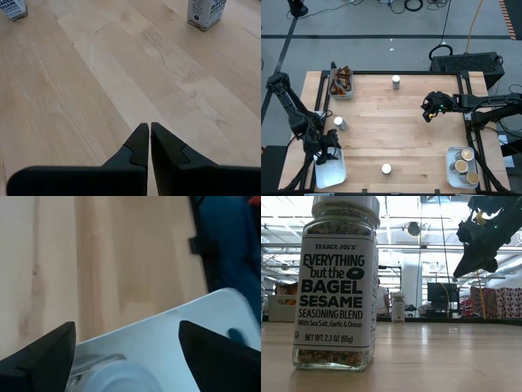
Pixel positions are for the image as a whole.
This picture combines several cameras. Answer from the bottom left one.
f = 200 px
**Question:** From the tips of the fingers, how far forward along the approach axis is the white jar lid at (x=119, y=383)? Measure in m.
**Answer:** 0.061 m.

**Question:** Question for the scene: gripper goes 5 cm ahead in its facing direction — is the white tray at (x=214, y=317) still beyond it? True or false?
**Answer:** True.

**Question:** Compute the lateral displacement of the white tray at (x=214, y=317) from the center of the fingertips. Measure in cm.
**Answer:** 9.9 cm to the right.

